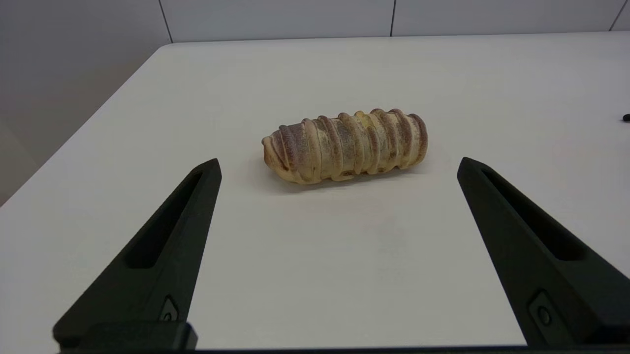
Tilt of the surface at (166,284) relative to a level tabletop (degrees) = 89°
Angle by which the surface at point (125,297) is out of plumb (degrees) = 82°
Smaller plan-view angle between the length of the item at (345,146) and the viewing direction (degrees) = 78°
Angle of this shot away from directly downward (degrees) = 49°
